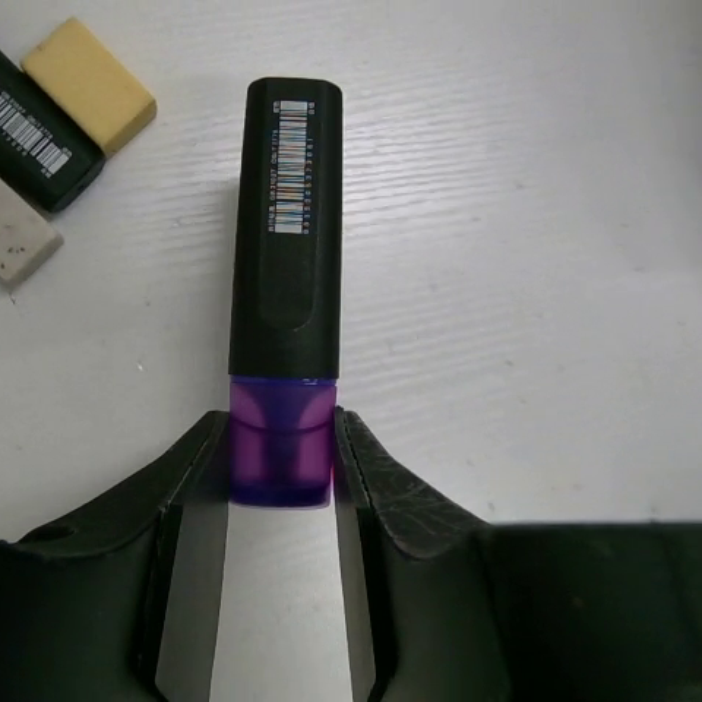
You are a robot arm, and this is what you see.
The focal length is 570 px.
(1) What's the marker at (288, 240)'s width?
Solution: 0.025m.
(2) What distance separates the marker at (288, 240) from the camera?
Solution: 0.136m.
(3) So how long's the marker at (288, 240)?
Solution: 0.102m.
